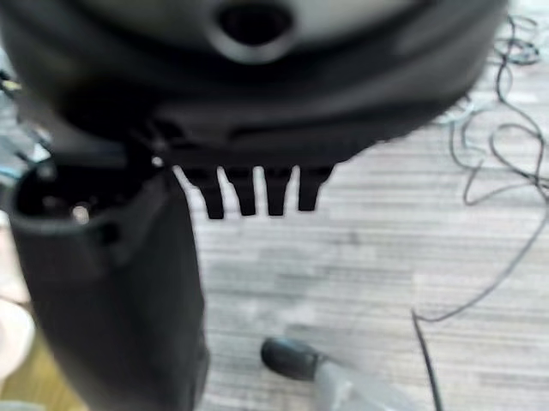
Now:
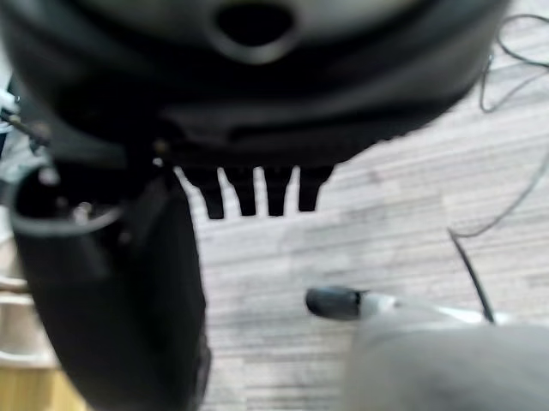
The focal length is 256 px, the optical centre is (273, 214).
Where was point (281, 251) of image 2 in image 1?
[250, 290]
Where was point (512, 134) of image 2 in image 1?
[487, 230]
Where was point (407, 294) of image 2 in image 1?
[363, 365]
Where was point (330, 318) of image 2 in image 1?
[282, 374]
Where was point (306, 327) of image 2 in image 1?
[255, 379]
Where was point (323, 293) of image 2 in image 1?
[281, 346]
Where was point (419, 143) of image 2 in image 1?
[403, 217]
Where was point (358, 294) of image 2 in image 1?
[316, 355]
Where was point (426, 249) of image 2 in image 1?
[390, 323]
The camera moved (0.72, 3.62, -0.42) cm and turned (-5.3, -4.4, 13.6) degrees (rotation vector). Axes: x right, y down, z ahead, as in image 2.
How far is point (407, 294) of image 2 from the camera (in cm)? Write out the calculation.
Same point in image 1: (363, 365)
Lens distortion: small
With the camera's turn undone = (363, 365) rotated by (5.3, 4.4, -13.6) degrees = (411, 313)
Parallax in y = 313 − 294 = 19 px
Pixels from centre = 313 − 214 = 99 px
Depth = (focal length × move down − pixels from centre × move ahead) ÷ parallax = (256 × 3.62 − 99 × (-0.42)) ÷ 19 = (926.72 − (-41.58)) ÷ 19 = 968.3 ÷ 19 = 51.0 cm
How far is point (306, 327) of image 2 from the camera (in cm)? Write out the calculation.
Same point in image 1: (255, 379)
Lens distortion: small
With the camera's turn undone = (255, 379) rotated by (5.3, 4.4, -13.6) degrees = (310, 345)
Parallax in y = 345 − 327 = 18 px
Pixels from centre = 345 − 214 = 131 px
Depth = (focal length × move down − pixels from centre × move ahead) ÷ parallax = (256 × 3.62 − 131 × (-0.42)) ÷ 18 = (926.72 − (-55.02)) ÷ 18 = 981.74 ÷ 18 = 54.5 cm
